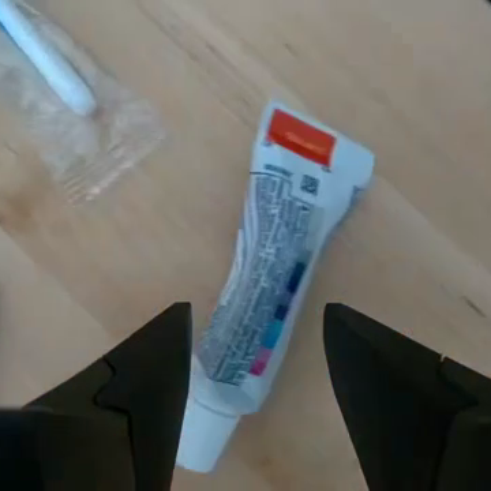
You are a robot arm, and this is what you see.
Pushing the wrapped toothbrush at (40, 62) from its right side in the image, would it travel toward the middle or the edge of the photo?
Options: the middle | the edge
the edge
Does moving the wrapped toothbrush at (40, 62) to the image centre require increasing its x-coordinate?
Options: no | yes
yes
